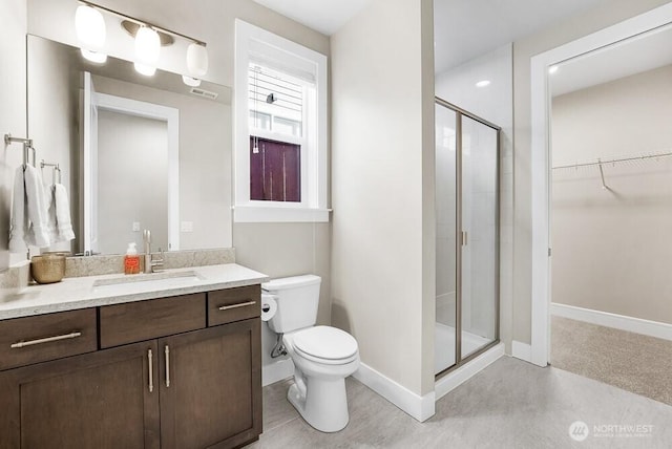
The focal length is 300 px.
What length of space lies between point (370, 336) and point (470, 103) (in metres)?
2.29

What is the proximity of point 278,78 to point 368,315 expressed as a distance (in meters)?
1.87

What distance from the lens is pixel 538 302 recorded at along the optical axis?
2381mm

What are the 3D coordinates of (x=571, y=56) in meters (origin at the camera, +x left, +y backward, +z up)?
(-1.77, -2.25, 1.27)

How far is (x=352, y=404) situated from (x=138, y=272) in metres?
1.50

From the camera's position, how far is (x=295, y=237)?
2.29 m

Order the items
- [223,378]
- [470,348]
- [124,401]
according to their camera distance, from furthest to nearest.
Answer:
[470,348] > [223,378] > [124,401]

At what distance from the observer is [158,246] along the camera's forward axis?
1.77m

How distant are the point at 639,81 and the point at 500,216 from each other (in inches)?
83.5

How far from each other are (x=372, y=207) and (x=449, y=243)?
715 mm

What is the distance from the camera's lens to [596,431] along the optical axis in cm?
164

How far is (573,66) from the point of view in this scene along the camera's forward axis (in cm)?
287

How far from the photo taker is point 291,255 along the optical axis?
7.42ft

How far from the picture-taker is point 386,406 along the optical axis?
1.88m

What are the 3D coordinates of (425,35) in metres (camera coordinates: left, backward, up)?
(-0.52, -1.73, 1.09)

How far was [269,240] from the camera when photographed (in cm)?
216

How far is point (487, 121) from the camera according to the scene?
8.62 ft

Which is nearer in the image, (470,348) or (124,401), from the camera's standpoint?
(124,401)

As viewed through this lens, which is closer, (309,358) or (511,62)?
(309,358)

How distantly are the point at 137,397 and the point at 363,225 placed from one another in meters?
1.55

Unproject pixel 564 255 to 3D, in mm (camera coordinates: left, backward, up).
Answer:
(-2724, -3576, -369)

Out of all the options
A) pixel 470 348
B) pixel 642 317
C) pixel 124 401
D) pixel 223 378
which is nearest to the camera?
pixel 124 401

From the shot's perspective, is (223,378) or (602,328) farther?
(602,328)
